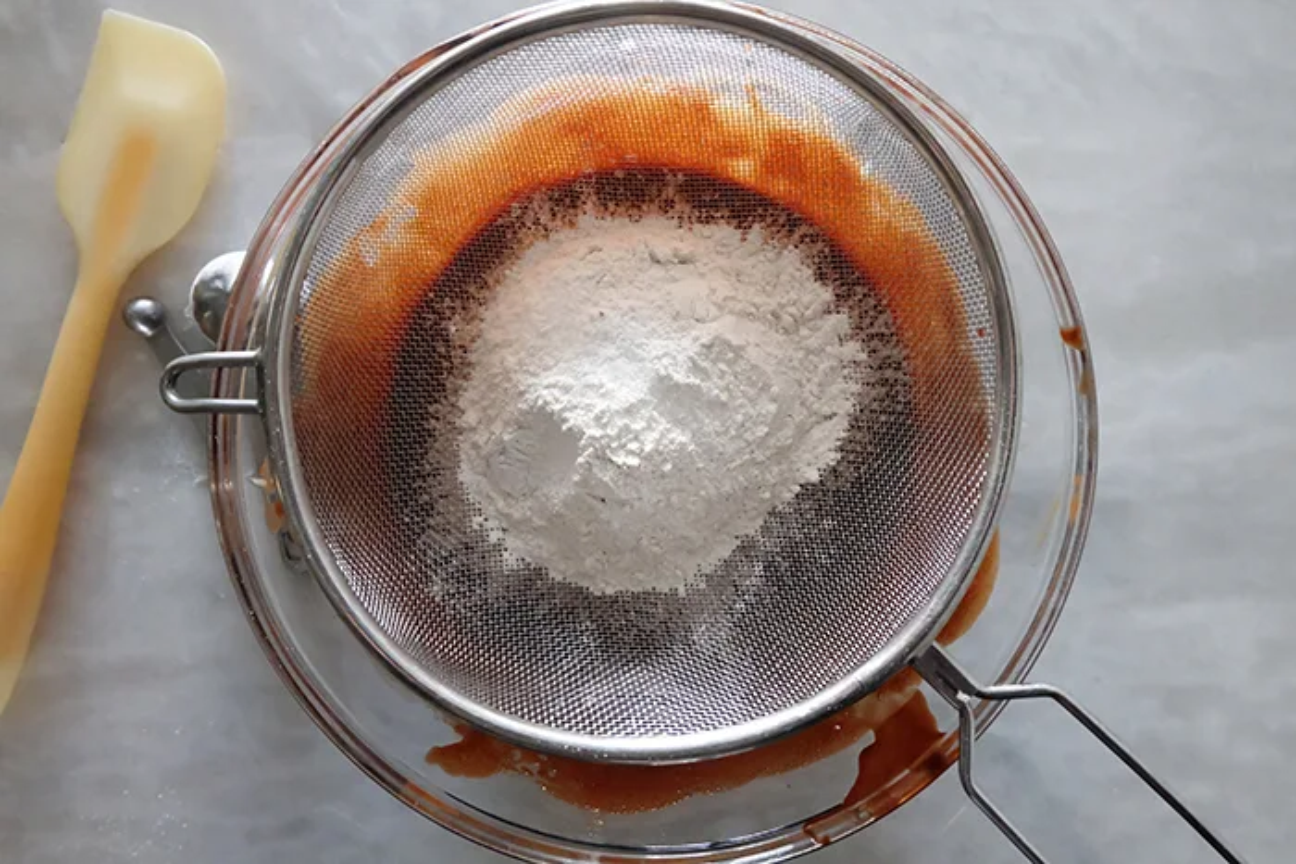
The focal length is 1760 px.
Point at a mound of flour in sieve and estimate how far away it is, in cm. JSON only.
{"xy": [648, 398], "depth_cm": 48.6}
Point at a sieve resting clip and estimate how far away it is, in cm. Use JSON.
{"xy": [210, 400], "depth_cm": 47.6}
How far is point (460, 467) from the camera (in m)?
0.51
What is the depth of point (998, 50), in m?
0.56
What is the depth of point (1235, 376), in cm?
56.2
